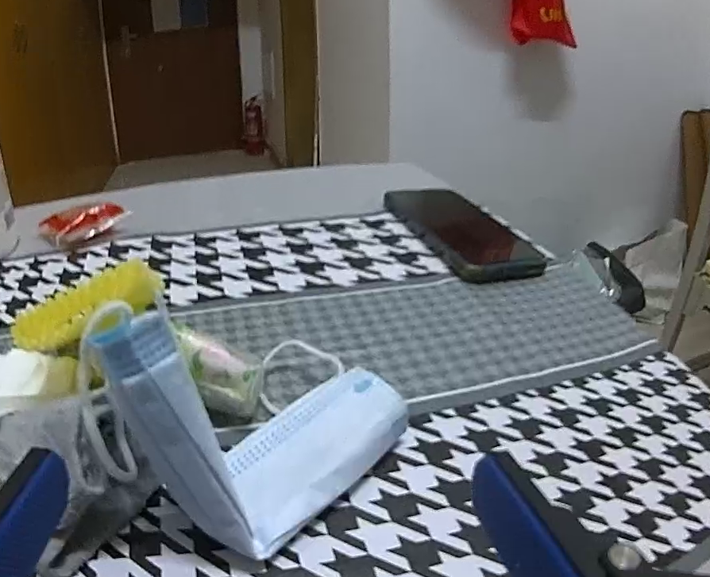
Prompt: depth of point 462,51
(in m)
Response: 1.267 metres.

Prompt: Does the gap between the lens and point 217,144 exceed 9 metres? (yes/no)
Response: No.

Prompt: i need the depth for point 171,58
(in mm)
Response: 3244 millimetres.

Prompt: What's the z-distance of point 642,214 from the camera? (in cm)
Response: 175.6 centimetres.

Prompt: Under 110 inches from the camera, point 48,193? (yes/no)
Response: Yes.

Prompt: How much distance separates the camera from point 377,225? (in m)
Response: 0.416 metres.

